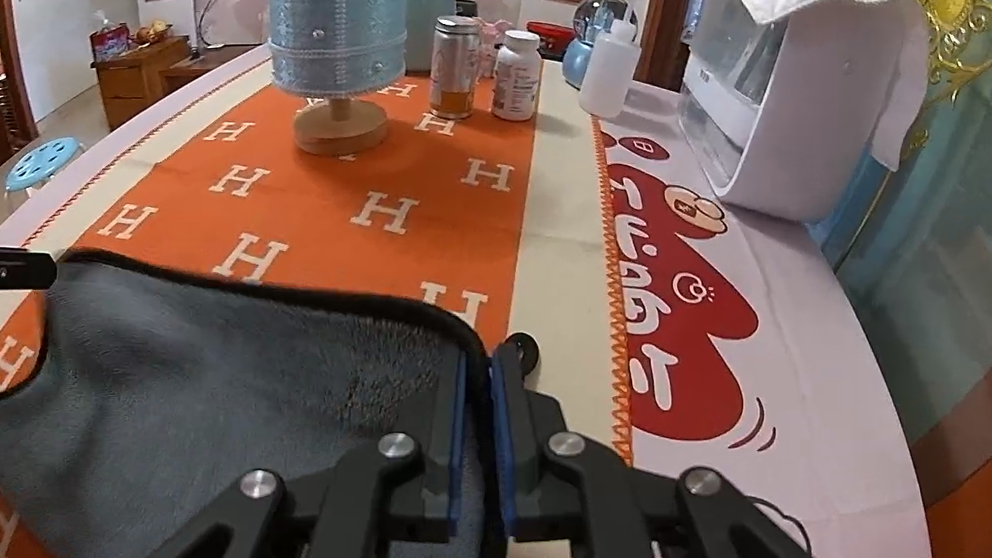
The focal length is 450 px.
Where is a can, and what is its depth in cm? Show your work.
Location: (454, 68)
Edge pixels: (431, 65), (479, 70)
Size in the image = sqrt((479 - 431)**2 + (70 - 65)**2) = 48 px
Actual size ~ 5.4 cm
Distance = focal length * actual size / size in the image = 450 * 5.4 / 48 = 50.6 cm
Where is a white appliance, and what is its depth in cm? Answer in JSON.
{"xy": [789, 82], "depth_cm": 31.0}
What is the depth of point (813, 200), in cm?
37.8
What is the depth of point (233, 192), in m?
0.351
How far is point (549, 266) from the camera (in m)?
0.318
